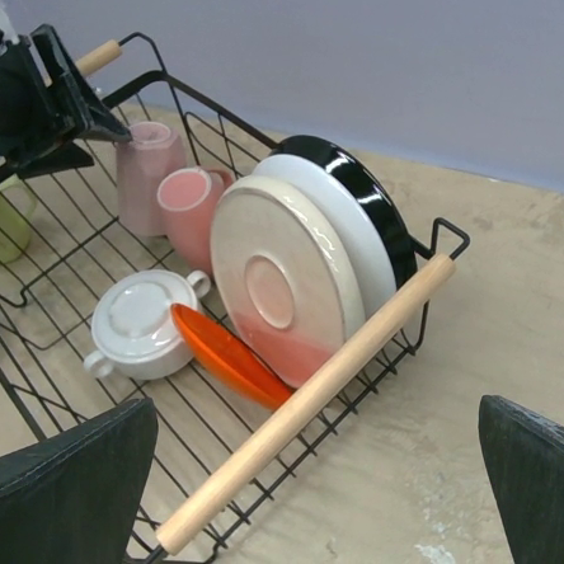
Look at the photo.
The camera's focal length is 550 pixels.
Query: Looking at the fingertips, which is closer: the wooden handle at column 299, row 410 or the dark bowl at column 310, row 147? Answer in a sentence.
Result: Out of the wooden handle at column 299, row 410 and the dark bowl, the TCP is closer to the wooden handle.
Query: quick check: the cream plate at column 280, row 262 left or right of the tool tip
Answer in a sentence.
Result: To grasp the cream plate at column 280, row 262, the jaws have to slide left.
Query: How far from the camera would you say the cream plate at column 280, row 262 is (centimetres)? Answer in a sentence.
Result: From where the picture was taken, the cream plate at column 280, row 262 is about 47.5 cm away.
